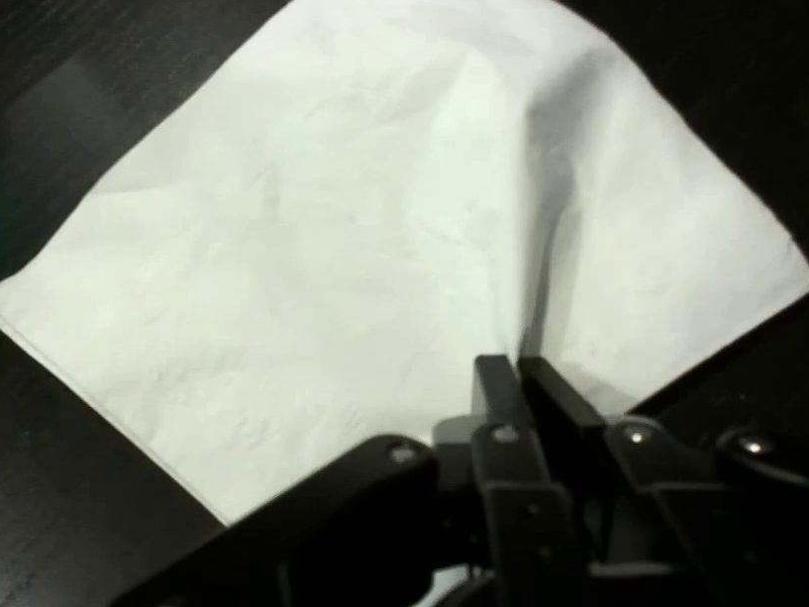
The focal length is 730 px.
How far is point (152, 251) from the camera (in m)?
0.198
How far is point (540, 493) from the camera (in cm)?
10.4
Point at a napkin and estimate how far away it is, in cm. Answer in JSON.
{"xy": [427, 194], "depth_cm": 19.4}
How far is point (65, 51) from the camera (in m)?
0.226
